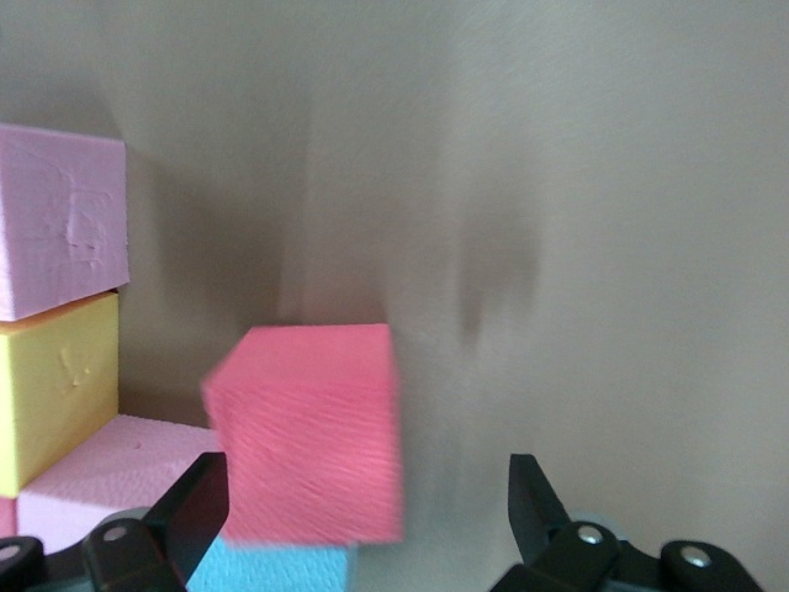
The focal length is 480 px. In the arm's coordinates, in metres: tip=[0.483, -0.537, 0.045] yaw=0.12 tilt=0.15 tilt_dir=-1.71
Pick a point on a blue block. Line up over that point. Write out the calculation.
Blue block: at (228, 567)
Going straight down, the gripper lands at: (368, 482)
Offset right in the picture ≈ -0.050 m
Offset up in the picture ≈ -0.032 m
Picture right, in the arm's axes = (cos(yaw), sin(yaw)) = (cos(0.12), sin(0.12)) = (0.993, 0.120)
Picture up, in the arm's axes = (-sin(yaw), cos(yaw)) = (-0.120, 0.993)
Move = offset right × picture right + offset up × picture up = -0.050 × (0.993, 0.120) + (-0.032) × (-0.120, 0.993) = (-0.046, -0.038) m
Goal = tip + move = (0.483, -0.537) + (-0.046, -0.038) = (0.437, -0.575) m
Length of the move = √((-0.046)² + (-0.038)²) = 0.060 m
Lined up already (within 0.02 m)? 0.060 ≥ 0.02, so no
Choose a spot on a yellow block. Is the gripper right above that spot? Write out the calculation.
Yellow block: at (58, 354)
Going straight down, the gripper lands at: (368, 482)
Offset right in the picture ≈ -0.115 m
Offset up in the picture ≈ 0.041 m
Picture right, in the arm's axes = (cos(yaw), sin(yaw)) = (cos(0.12), sin(0.12)) = (0.993, 0.120)
Picture up, in the arm's axes = (-sin(yaw), cos(yaw)) = (-0.120, 0.993)
Move = offset right × picture right + offset up × picture up = -0.115 × (0.993, 0.120) + 0.041 × (-0.120, 0.993) = (-0.119, 0.027) m
Goal = tip + move = (0.483, -0.537) + (-0.119, 0.027) = (0.364, -0.510) m
Length of the move = √((-0.119)² + 0.027²) = 0.122 m
Lined up (within 0.02 m)? 0.122 ≥ 0.02, so no
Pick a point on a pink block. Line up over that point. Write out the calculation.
Pink block: at (62, 179)
Going straight down, the gripper lands at: (368, 482)
Offset right in the picture ≈ -0.104 m
Offset up in the picture ≈ 0.103 m
Picture right, in the arm's axes = (cos(yaw), sin(yaw)) = (cos(0.12), sin(0.12)) = (0.993, 0.120)
Picture up, in the arm's axes = (-sin(yaw), cos(yaw)) = (-0.120, 0.993)
Move = offset right × picture right + offset up × picture up = -0.104 × (0.993, 0.120) + 0.103 × (-0.120, 0.993) = (-0.116, 0.090) m
Goal = tip + move = (0.483, -0.537) + (-0.116, 0.090) = (0.367, -0.447) m
Length of the move = √((-0.116)² + 0.090²) = 0.147 m
Lined up already (within 0.02 m)? 0.147 ≥ 0.02, so no
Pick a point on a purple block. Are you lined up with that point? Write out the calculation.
Purple block: at (136, 456)
Going straight down, the gripper lands at: (368, 482)
Offset right in the picture ≈ -0.096 m
Offset up in the picture ≈ -0.006 m, ignoring height (the point only appears above the landing spot because of the viewpoint)
Picture right, in the arm's axes = (cos(yaw), sin(yaw)) = (cos(0.12), sin(0.12)) = (0.993, 0.120)
Picture up, in the arm's axes = (-sin(yaw), cos(yaw)) = (-0.120, 0.993)
Move = offset right × picture right + offset up × picture up = -0.096 × (0.993, 0.120) + (-0.006) × (-0.120, 0.993) = (-0.095, -0.017) m
Goal = tip + move = (0.483, -0.537) + (-0.095, -0.017) = (0.388, -0.554) m
Length of the move = √((-0.095)² + (-0.017)²) = 0.097 m
Lined up (within 0.02 m)? 0.097 ≥ 0.02, so no
